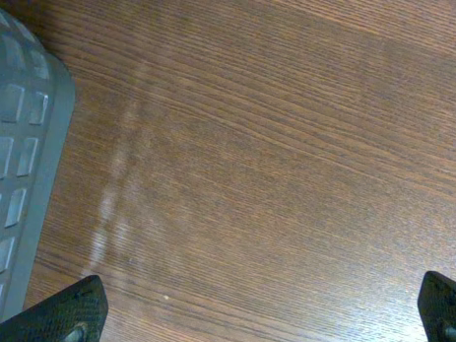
end effector tip to the grey perforated plastic basket located at (11,85) distance (mm): 191
